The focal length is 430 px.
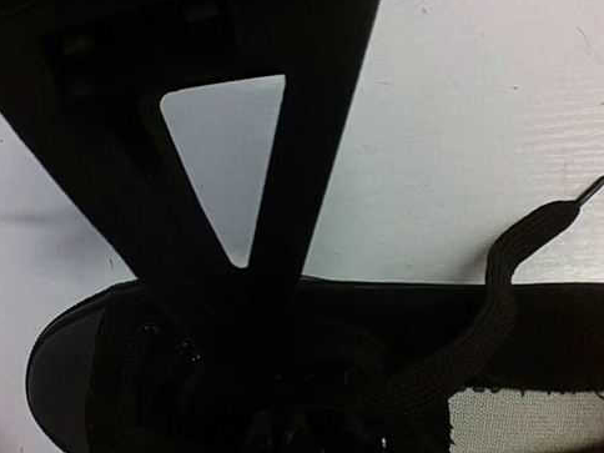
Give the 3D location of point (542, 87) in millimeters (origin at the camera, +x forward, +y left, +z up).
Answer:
(146, -97, 54)

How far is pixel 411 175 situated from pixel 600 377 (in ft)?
0.32

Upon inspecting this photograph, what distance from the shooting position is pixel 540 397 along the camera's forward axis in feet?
0.35

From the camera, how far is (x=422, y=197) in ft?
0.51

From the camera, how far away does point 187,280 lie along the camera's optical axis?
0.08m

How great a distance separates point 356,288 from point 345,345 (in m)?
0.02

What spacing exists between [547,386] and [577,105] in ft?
0.35

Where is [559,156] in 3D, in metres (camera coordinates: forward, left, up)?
(0.138, -0.096, 0.025)

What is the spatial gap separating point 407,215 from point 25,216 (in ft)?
0.79

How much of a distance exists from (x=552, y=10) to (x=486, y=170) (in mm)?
87

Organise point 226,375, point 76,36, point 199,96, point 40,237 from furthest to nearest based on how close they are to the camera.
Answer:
1. point 40,237
2. point 199,96
3. point 226,375
4. point 76,36

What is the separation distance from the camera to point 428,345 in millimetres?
109

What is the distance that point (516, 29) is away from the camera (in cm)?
15.6

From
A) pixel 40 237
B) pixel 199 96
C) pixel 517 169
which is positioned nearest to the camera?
pixel 517 169

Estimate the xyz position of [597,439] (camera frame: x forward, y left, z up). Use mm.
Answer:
(96, -89, -65)

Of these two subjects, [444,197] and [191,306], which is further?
[444,197]

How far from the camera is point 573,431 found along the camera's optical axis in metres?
0.10

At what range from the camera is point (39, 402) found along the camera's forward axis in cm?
13.8

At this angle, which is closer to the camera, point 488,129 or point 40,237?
point 488,129

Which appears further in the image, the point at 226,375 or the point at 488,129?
the point at 488,129

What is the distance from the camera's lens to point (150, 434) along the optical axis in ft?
0.36

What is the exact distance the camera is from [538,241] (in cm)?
13.1

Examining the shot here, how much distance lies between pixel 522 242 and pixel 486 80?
69 millimetres
